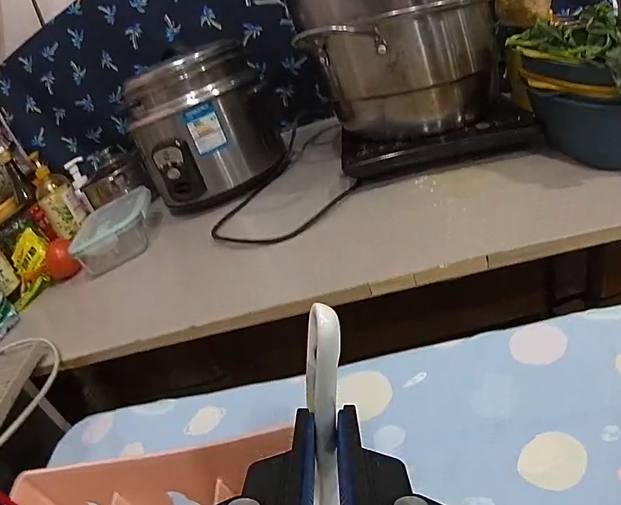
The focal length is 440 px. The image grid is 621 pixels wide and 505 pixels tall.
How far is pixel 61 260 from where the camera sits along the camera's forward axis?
73.0 cm

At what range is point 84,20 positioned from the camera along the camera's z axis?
2.685ft

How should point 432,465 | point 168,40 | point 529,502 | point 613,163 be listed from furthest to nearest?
point 168,40, point 613,163, point 432,465, point 529,502

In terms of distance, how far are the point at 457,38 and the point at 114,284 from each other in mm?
596

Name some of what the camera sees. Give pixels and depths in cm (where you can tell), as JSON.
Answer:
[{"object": "white ceramic spoon", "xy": [325, 363]}, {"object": "blue spotted cloth", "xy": [574, 463], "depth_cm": 22.2}]

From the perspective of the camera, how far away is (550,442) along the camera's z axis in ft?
0.80

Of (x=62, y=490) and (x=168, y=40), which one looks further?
(x=168, y=40)

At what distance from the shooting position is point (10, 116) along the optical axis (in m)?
0.95

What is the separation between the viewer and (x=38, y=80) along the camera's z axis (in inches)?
35.37

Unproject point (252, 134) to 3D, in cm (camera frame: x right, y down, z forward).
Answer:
(-9.6, -19.7, 71.5)

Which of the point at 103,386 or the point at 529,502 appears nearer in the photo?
the point at 529,502

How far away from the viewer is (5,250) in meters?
0.79

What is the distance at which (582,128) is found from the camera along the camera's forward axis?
439mm

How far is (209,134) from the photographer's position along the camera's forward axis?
669 mm

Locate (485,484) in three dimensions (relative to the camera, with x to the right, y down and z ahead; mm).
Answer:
(112, 145, 238)

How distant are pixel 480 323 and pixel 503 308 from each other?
3.9 cm

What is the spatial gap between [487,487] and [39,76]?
1189 mm

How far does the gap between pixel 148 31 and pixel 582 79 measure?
0.84 meters
